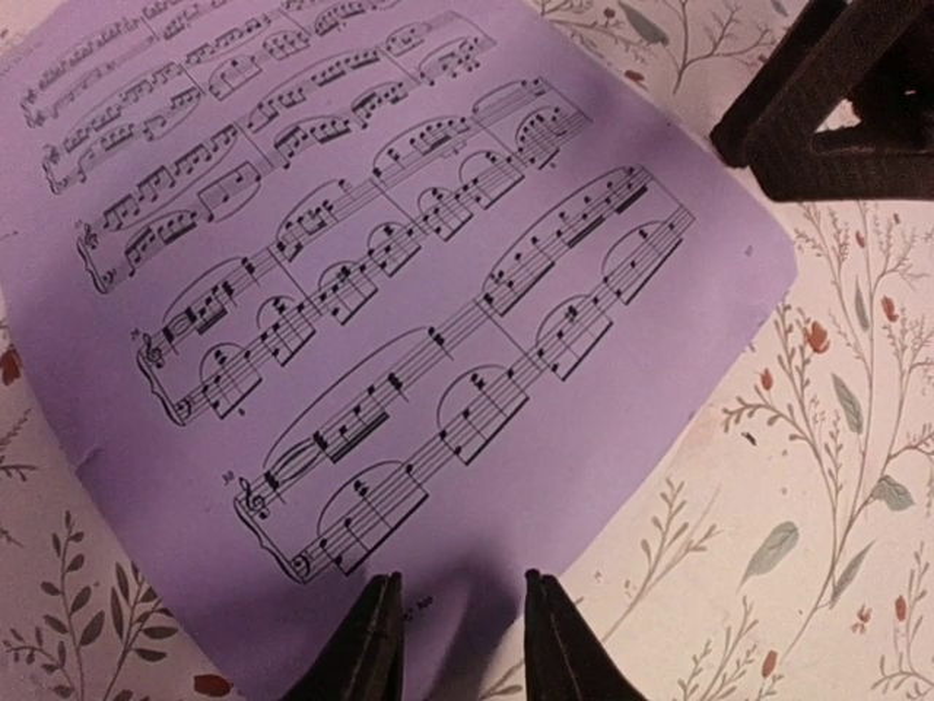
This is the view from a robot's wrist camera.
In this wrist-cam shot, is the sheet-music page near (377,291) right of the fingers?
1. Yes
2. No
2. No
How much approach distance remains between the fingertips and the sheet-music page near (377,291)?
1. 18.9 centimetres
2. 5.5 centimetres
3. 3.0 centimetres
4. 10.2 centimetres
2. 5.5 centimetres
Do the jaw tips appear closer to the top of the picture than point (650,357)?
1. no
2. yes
1. no
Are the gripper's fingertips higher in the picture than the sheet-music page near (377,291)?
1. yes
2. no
2. no
